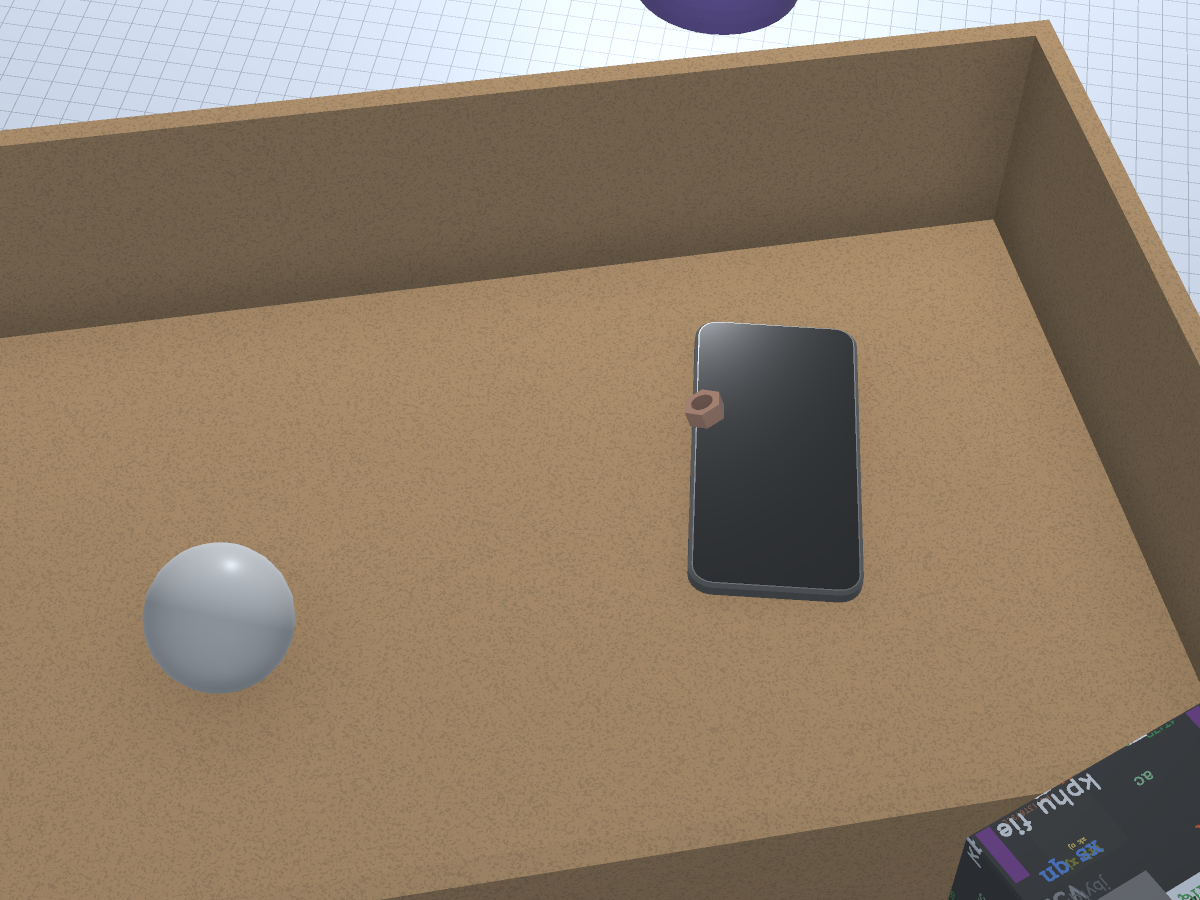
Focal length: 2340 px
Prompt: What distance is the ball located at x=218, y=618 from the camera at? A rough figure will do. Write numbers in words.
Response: Nine hundred twenty-four millimetres.

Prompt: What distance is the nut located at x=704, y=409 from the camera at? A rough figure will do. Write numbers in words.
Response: One thousand fifty-two millimetres.

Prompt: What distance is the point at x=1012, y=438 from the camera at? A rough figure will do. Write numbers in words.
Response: One thousand seventy-four millimetres.

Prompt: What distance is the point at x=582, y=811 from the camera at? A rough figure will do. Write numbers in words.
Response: Nine hundred thirty-six millimetres.

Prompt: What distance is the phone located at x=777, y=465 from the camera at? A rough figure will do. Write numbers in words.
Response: One thousand forty-seven millimetres.

